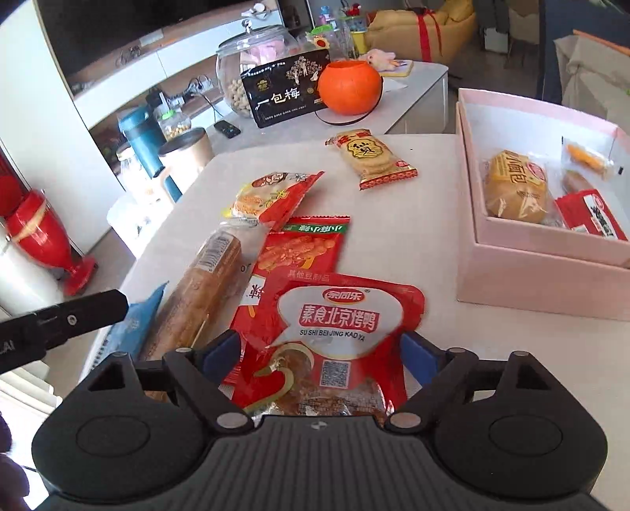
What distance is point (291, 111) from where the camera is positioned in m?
0.674

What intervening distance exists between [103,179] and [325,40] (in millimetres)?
1355

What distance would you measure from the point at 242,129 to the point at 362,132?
1.828 ft

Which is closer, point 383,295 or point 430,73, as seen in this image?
point 383,295

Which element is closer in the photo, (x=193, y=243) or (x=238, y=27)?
(x=193, y=243)

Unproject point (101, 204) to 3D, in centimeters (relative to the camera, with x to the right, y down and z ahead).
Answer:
(-119.8, -33.1, 126.5)

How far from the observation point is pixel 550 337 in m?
0.129

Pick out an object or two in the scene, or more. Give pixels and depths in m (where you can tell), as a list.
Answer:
- long brown biscuit pack (197,295): 0.169 m
- red-and-white roast-duck packet (334,334): 0.142 m
- bread pack (516,184): 0.167 m
- red vase (43,239)
- rice-cracker pack (370,157): 0.240 m
- open pink box (531,271): 0.120 m

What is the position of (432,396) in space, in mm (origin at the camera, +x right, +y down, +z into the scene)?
(28, 32, 63)

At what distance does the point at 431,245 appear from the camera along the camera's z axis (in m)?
0.192

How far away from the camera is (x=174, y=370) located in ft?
0.244

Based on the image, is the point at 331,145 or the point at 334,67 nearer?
the point at 331,145

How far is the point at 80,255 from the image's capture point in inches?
47.22

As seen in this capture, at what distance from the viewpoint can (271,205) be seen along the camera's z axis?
0.748 ft

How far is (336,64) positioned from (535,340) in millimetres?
702

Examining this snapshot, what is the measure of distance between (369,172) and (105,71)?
1.763 m

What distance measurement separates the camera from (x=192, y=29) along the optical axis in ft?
4.361

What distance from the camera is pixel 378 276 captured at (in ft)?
0.610
